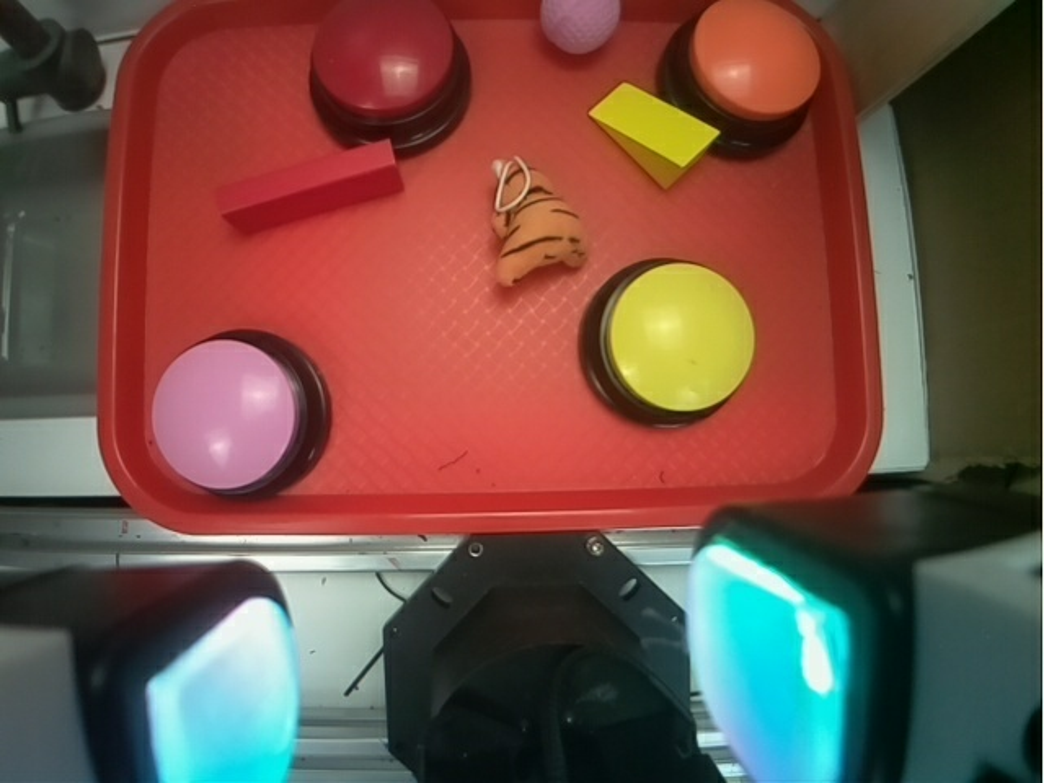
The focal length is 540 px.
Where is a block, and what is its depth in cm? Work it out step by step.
Position in the image: (310, 183)
Endpoints: (223, 212), (396, 165)
Size in pixels = sqrt((396 - 223)^2 + (212 - 165)^2) = 179 px
Real size: about 9.2 cm
Depth = focal length * real size / size in pixels = 540 * 9.2 / 179 = 27.8 cm
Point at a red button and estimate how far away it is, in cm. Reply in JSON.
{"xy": [390, 66], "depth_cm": 26.2}
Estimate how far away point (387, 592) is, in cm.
28.1
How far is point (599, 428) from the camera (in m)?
0.287
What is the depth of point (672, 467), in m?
0.287
